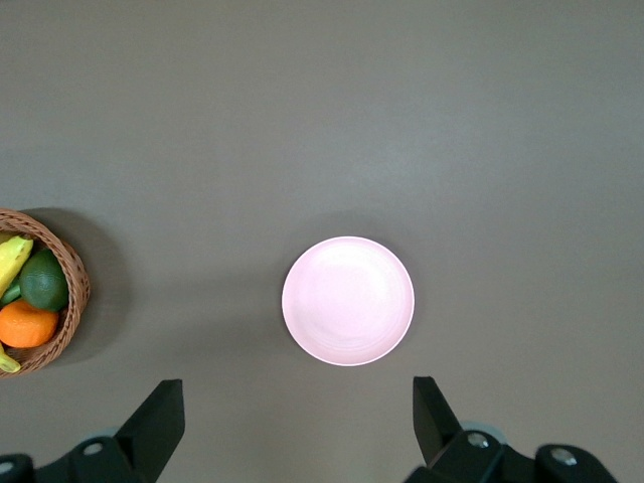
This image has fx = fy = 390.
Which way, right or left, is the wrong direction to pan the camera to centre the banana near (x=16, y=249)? right
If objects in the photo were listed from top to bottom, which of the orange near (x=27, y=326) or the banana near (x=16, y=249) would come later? the orange
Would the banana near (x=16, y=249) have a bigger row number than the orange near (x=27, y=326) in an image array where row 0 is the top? no
